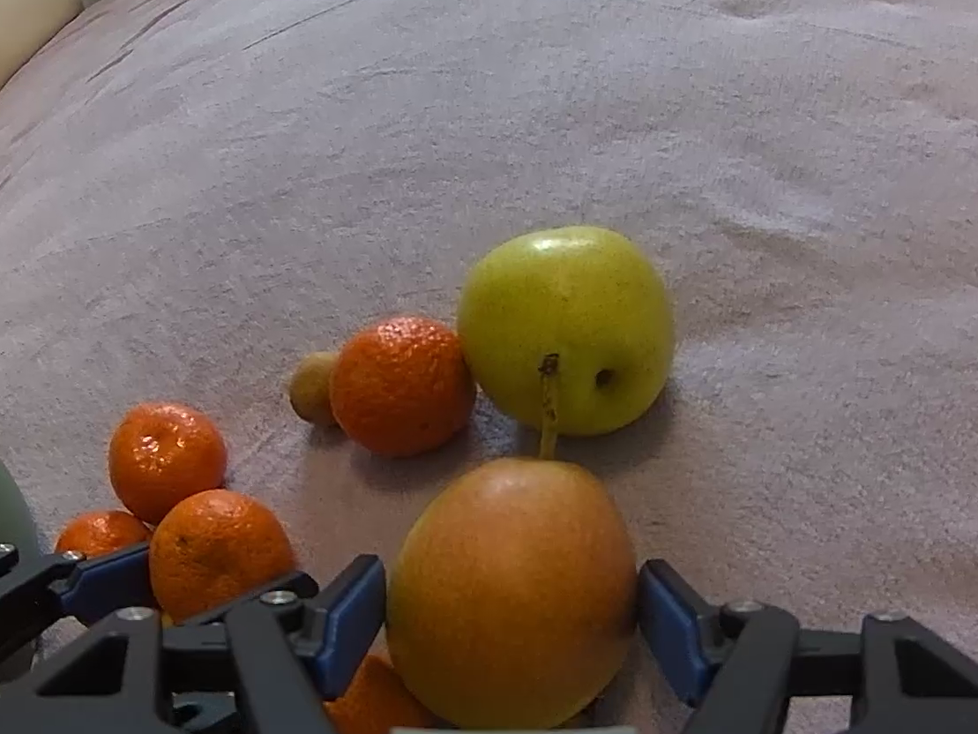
Prompt: How should the red-yellow pear near (511, 600) be displaced, using the camera's left/right, up/down and forward/back directions, so that it sits where the green apple near (567, 327) is?
[A] right by 14 mm, up by 56 mm, forward by 56 mm
[B] right by 14 mm, down by 56 mm, forward by 56 mm
Response: A

Prompt: With an aperture of 40 mm, is the gripper wide enough for the green apple?
[A] Yes
[B] No
Response: B

Prompt: Does the red-yellow pear have to move farther from or closer to the camera to get to the small brown fruit near (312, 388)?
[A] closer
[B] farther
Response: B

Prompt: In terms of the image's left and right, which way does the red-yellow pear go to reach the small brown fruit near (312, 388)?
[A] right
[B] left
Response: B

Prompt: To bring the red-yellow pear over to the small brown fruit near (312, 388), does the robot need to move it down or up in the image?
[A] down
[B] up
Response: B

